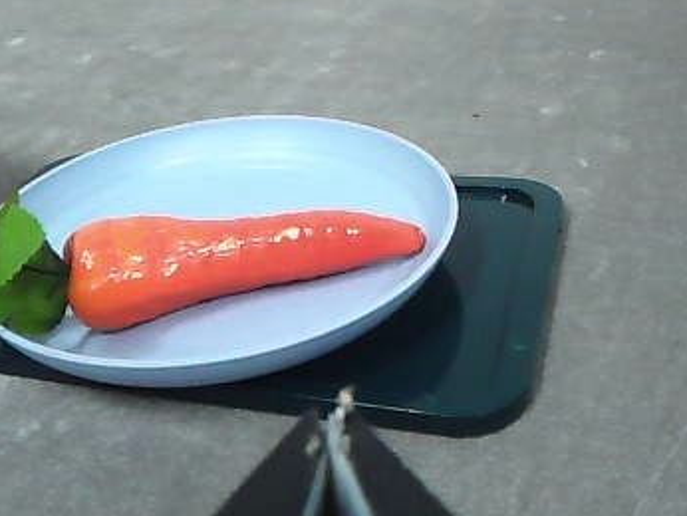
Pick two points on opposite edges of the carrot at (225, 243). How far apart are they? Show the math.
Physical size ≈ 11.4 cm
Edges: (68, 284), (356, 210)
Size in the image = √((356 − 68)² + (284 − 210)²) = 297 px
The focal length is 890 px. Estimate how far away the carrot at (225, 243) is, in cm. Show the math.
Distance from the camera = focal length × physical size / size in the image = 890 × 11.4 / 297 = 34.2 cm
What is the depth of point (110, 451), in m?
0.305
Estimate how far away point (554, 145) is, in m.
0.456
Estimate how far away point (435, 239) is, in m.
0.355
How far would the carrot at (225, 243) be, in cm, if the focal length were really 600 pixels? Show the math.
Distance from the camera = focal length × physical size / size in the image = 600 × 11.4 / 297 = 23.0 cm
